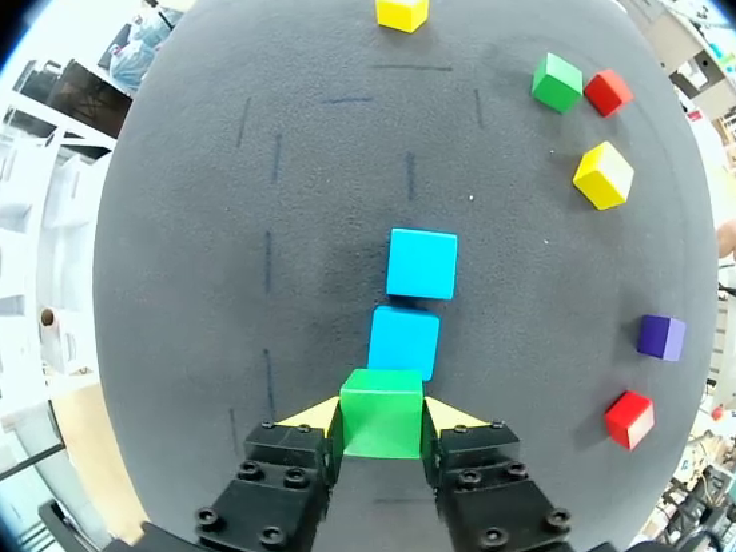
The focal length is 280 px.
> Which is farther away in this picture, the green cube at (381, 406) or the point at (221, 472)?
The point at (221, 472)
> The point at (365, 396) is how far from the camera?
~9.4 cm
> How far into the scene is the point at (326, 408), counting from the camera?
~9.2 cm
